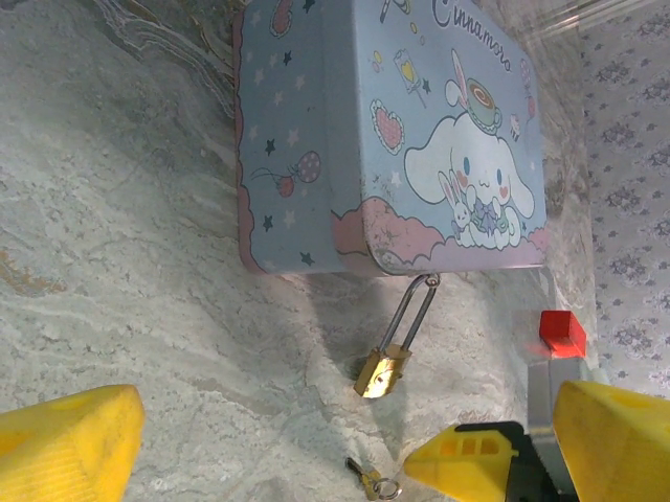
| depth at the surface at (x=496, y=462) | 213 millimeters |
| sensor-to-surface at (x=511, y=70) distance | 225 millimeters |
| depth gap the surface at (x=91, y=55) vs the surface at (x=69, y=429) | 72 millimeters |
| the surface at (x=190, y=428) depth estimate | 157 millimeters |
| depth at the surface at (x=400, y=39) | 149 millimeters |
